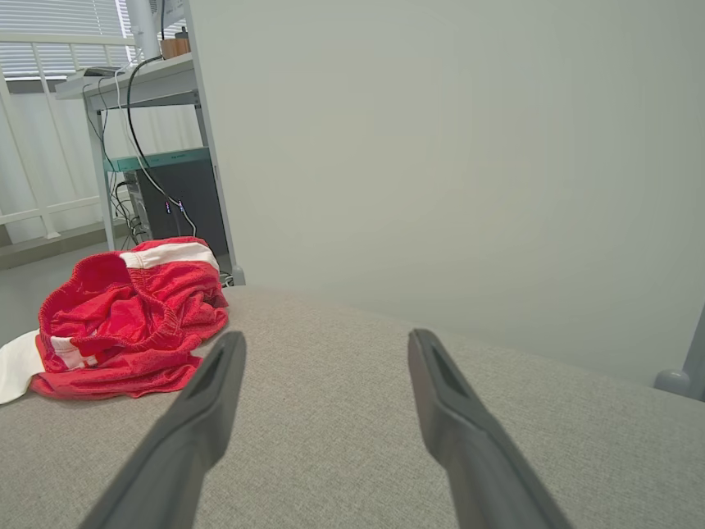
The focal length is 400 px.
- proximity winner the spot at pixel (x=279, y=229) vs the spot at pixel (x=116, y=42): the spot at pixel (x=279, y=229)
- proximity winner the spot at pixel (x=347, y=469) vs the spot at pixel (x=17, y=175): the spot at pixel (x=347, y=469)
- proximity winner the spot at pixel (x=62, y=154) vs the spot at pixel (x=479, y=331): the spot at pixel (x=479, y=331)
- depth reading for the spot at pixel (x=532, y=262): 26 inches
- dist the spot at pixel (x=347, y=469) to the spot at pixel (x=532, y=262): 20 inches
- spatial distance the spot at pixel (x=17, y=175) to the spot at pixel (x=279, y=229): 89 inches
